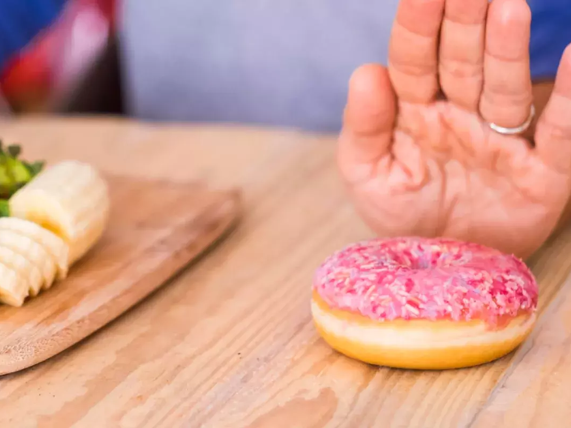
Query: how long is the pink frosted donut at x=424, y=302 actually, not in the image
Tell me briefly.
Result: Estimated 82 millimetres.
